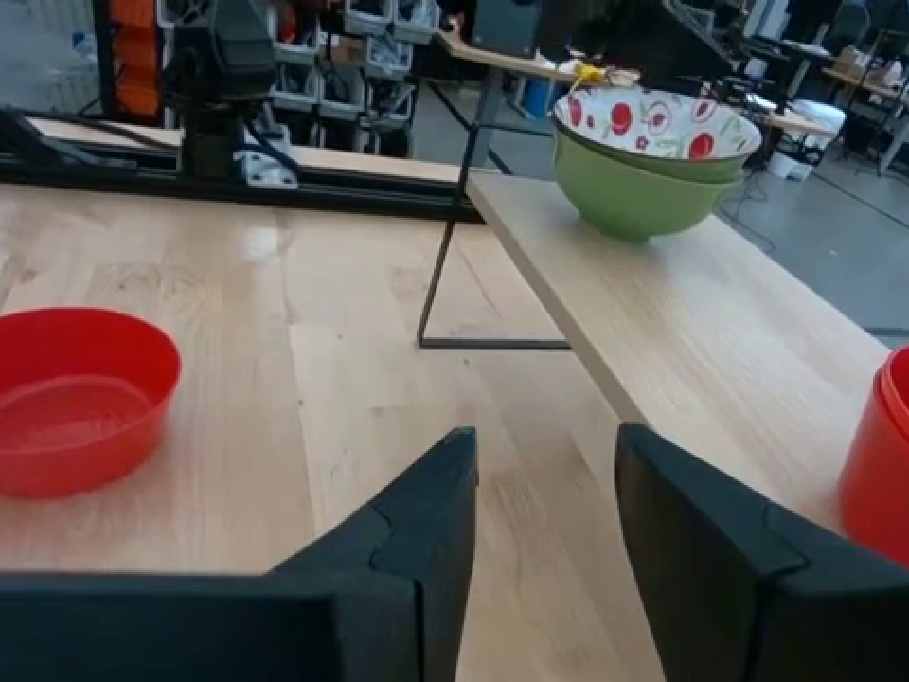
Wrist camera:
For the longest reach from an image edge to the patterned bowl at <671, 133>, should the arm enter from the left or right edge?
Answer:
Left
If this photo were rotated 180 degrees, which side would the patterned bowl at <671, 133> be on, right or left?
Answer:
Left
